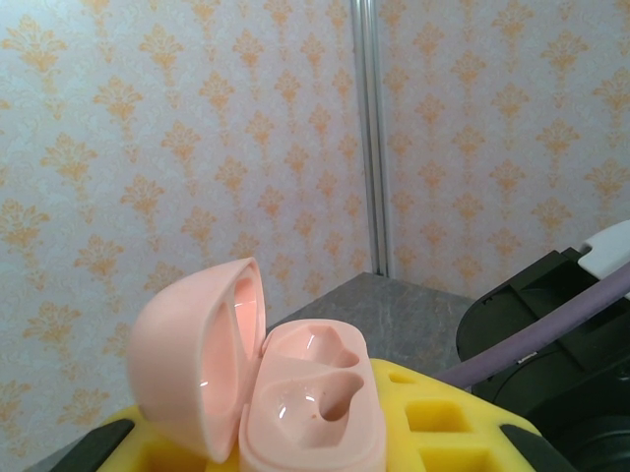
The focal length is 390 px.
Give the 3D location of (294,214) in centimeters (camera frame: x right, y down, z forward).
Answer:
(-2.8, -4.1, 71.7)

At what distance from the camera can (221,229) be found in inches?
24.09

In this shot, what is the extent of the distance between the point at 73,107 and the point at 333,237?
1.650 ft

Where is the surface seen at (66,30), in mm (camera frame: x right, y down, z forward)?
(-275, -232, 432)

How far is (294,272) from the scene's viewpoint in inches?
29.04

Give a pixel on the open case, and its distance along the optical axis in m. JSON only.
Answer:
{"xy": [311, 408], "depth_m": 0.065}

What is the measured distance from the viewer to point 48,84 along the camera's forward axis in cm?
42.7

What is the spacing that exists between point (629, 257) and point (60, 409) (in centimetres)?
58.5

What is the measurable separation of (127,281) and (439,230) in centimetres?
58.3

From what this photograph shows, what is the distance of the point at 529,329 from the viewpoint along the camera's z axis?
12.5 centimetres

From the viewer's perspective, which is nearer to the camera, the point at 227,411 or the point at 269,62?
the point at 227,411

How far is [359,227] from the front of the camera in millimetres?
858

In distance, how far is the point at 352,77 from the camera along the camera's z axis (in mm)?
775

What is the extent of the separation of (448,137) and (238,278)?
72.5 centimetres

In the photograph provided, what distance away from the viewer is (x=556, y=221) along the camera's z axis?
2.084ft

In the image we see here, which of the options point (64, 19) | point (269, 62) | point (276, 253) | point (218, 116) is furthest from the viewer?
point (276, 253)

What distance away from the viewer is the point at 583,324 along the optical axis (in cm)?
13.0

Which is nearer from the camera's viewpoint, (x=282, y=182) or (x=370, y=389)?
(x=370, y=389)
